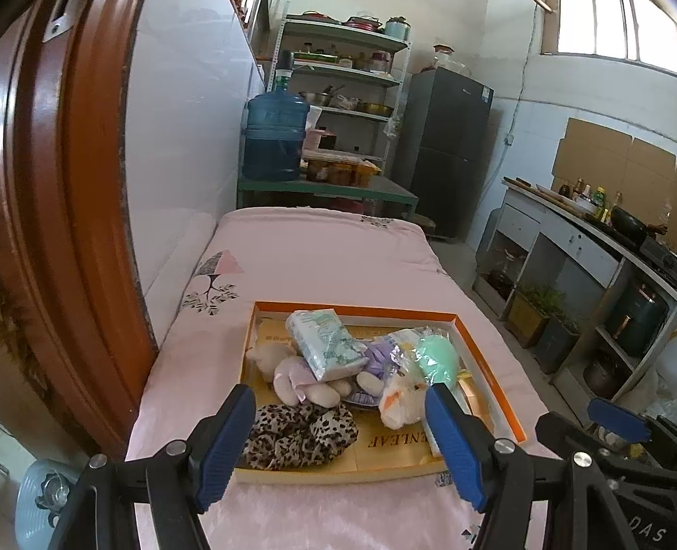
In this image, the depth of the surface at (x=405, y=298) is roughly 50.4 centimeters.
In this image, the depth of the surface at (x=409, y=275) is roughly 58.6 centimeters.
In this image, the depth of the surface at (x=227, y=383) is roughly 29.0 centimeters.
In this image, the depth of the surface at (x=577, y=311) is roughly 117.7 centimeters.
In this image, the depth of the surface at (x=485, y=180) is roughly 228.9 centimeters.
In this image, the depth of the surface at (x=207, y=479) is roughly 5.9 centimeters.
